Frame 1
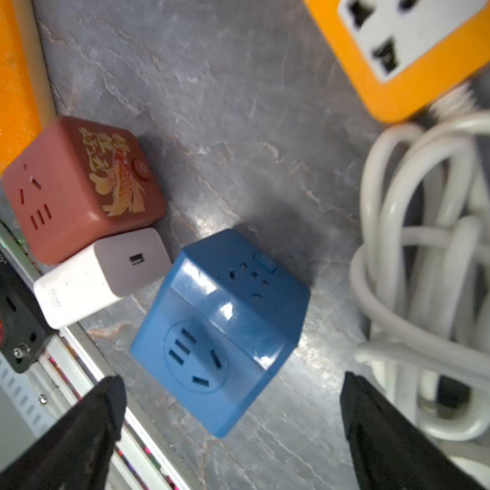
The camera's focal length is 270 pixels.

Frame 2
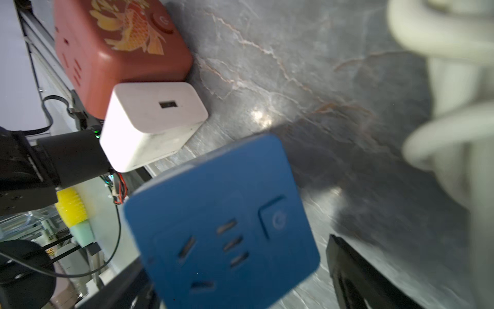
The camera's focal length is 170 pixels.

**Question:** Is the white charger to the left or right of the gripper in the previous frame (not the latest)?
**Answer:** left

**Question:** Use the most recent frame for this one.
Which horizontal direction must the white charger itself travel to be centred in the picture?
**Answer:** right

